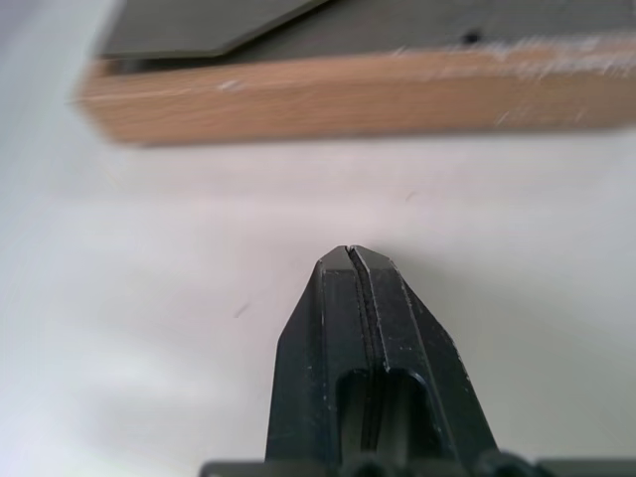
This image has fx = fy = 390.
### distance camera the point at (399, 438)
6.4 cm.

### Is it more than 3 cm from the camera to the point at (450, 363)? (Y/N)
Y.

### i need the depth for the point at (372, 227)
10.8 cm.

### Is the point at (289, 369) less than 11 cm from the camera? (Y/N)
Y.

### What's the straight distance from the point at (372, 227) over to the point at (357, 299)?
4.2 cm.

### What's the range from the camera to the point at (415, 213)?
10.9 cm.

